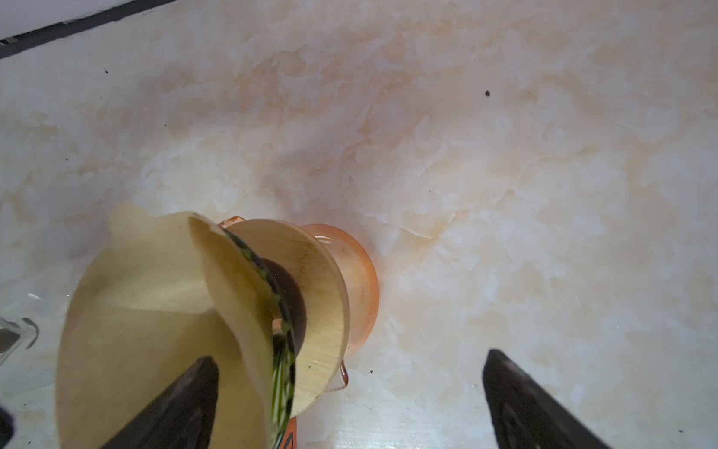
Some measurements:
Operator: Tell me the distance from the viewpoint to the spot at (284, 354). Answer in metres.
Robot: 0.097 metres.
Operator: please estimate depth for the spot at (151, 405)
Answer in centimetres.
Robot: 7.5 centimetres.
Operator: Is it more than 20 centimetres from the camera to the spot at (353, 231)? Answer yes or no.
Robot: Yes.
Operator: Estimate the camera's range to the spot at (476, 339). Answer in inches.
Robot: 9.0 inches.
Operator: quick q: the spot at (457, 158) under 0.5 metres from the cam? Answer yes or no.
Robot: Yes.
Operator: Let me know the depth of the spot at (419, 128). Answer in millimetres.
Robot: 243 millimetres.
